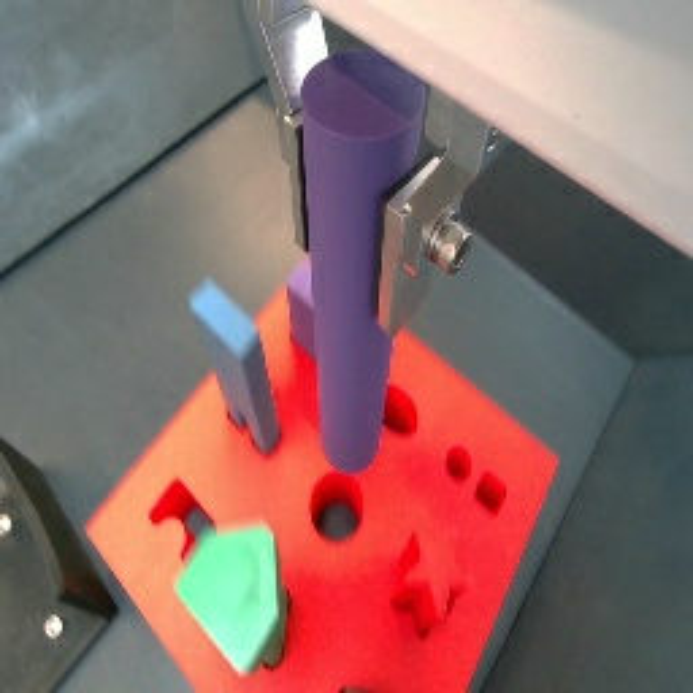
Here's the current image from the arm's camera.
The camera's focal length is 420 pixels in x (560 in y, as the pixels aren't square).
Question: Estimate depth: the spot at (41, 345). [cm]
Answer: 38.6 cm.

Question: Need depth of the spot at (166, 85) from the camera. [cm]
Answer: 48.8 cm.

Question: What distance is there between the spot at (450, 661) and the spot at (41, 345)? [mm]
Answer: 393 mm.

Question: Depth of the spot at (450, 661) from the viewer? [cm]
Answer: 24.6 cm.

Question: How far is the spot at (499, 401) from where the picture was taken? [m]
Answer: 0.370 m.

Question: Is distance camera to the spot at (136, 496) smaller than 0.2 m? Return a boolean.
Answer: False

